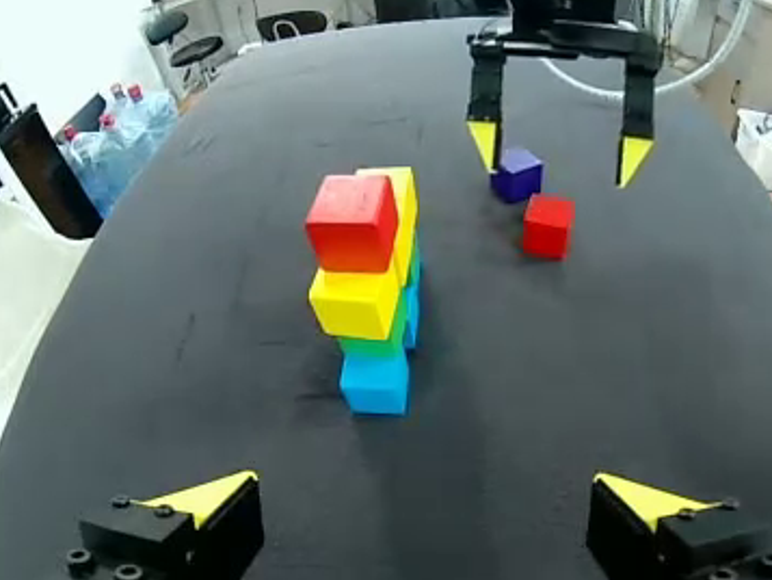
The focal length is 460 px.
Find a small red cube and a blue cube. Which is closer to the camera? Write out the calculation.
Small red cube: pixel (548, 217), depth ≈ 29.0 cm
Blue cube: pixel (370, 379), depth ≈ 23.0 cm
Comparison: 23.0 < 29.0
Closer to the camera: blue cube
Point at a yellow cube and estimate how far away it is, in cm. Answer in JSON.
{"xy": [355, 304], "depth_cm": 18.8}
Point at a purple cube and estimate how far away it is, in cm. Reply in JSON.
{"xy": [515, 180], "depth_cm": 32.8}
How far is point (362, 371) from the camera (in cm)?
23.3
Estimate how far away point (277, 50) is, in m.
0.651
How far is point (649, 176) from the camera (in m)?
0.358
